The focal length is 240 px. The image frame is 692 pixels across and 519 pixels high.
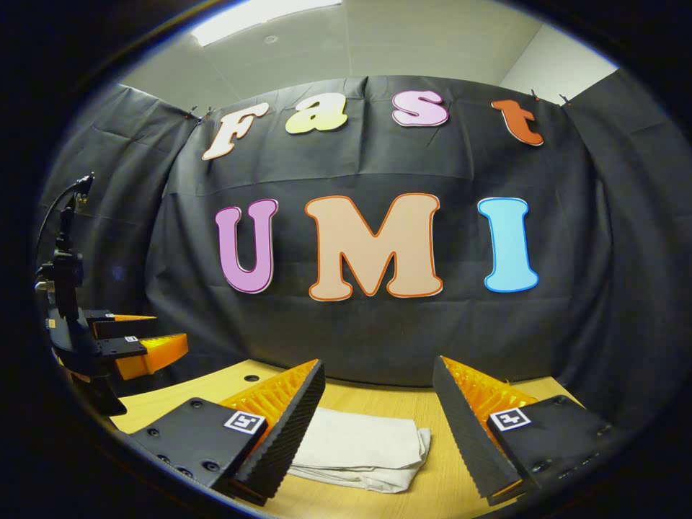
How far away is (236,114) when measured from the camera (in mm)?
739

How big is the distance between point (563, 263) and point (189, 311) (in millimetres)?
1327

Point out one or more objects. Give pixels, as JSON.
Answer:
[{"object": "trousers", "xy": [363, 450]}]

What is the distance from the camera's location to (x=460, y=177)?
0.554 meters

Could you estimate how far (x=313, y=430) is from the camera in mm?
367

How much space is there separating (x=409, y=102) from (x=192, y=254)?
1.026 m

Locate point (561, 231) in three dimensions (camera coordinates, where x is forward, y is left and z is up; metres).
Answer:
(0.426, -0.588, 0.096)

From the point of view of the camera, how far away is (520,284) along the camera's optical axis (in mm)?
468

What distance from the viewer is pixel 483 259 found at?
1.694 feet

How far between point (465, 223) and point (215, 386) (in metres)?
0.939

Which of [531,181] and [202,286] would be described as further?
[202,286]

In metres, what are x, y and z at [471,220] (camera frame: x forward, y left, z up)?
(0.538, -0.327, 0.122)

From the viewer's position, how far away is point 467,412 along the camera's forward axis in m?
0.068

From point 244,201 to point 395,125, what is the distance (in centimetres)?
57.2

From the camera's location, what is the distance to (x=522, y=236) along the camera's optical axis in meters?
0.477

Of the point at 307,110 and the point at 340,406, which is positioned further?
the point at 307,110

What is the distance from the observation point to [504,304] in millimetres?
480
